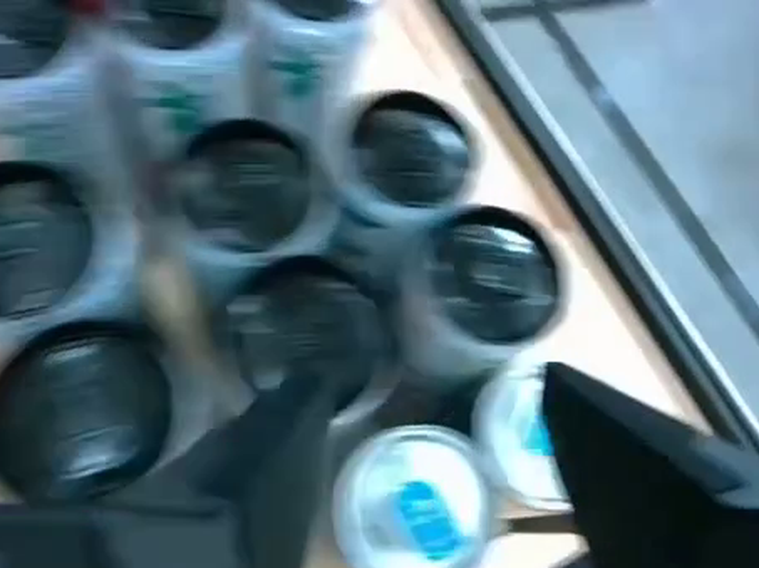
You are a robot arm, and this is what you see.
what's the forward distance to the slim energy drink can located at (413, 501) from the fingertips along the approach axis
In the pointing direction, the distance still to close between the jaws and the slim energy drink can located at (413, 501) is 4.4cm.
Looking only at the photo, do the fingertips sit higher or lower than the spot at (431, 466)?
The fingertips are higher in the photo.
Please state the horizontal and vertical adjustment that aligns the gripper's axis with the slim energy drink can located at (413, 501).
To line the gripper up with the slim energy drink can located at (413, 501) in its own frame, it should move 0.5cm left and 6.6cm down.
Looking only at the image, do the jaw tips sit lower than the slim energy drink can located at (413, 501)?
No.
